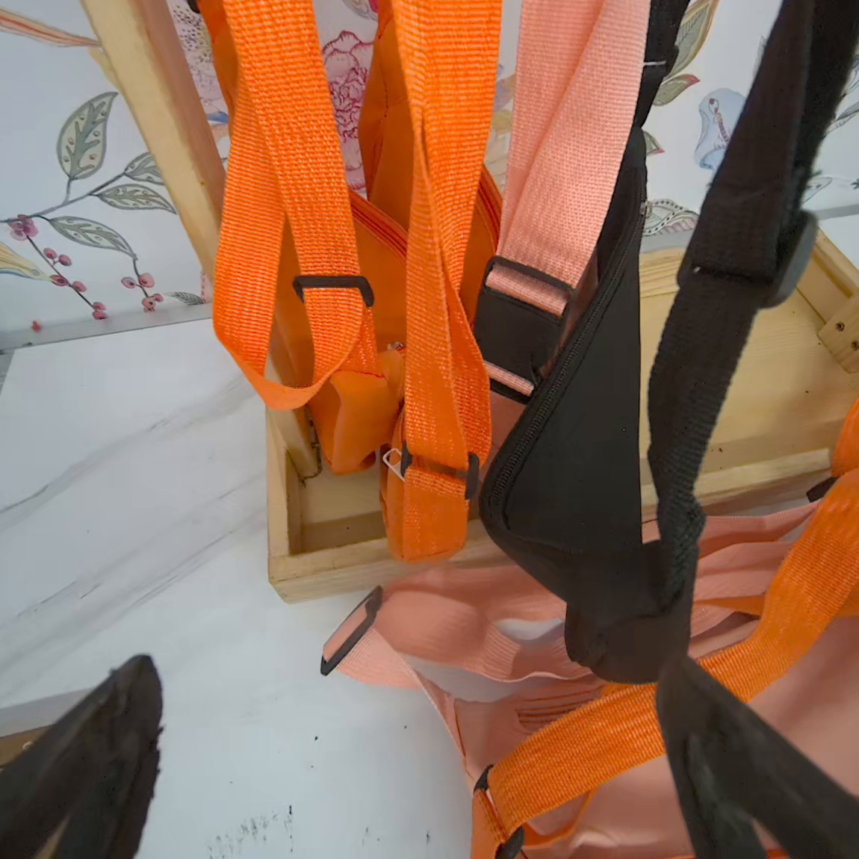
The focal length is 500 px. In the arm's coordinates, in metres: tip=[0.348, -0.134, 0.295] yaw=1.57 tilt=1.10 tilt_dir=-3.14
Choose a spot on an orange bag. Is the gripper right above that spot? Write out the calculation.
Orange bag: at (346, 278)
Where the gripper would land: (419, 759)
Offset right in the picture ≈ -0.024 m
Offset up in the picture ≈ 0.129 m
Picture right, in the arm's axes = (cos(yaw), sin(yaw)) = (cos(1.57), sin(1.57)) = (0.001, 1.000)
Picture up, in the arm's axes = (-sin(yaw), cos(yaw)) = (-1.000, 0.001)
Move = offset right × picture right + offset up × picture up = -0.024 × (0.001, 1.000) + 0.129 × (-1.000, 0.001) = (-0.129, -0.024) m
New position = tip + move = (0.348, -0.134) + (-0.129, -0.024) = (0.219, -0.158) m
Length of the move = √((-0.129)² + (-0.024)²) = 0.131 m
Lined up (within 0.02 m)? 0.131 ≥ 0.02, so no
